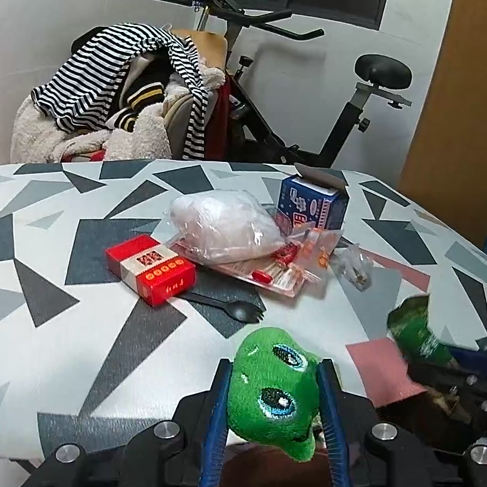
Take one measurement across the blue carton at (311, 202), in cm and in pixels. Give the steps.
True span: about 8.6 cm
Opposite edges: (279, 196), (345, 210)
Apparent span = sqrt((345 - 279)^2 + (210 - 196)^2) = 67 px
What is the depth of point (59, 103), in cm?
71.1
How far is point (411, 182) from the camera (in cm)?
79.6
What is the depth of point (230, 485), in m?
0.385
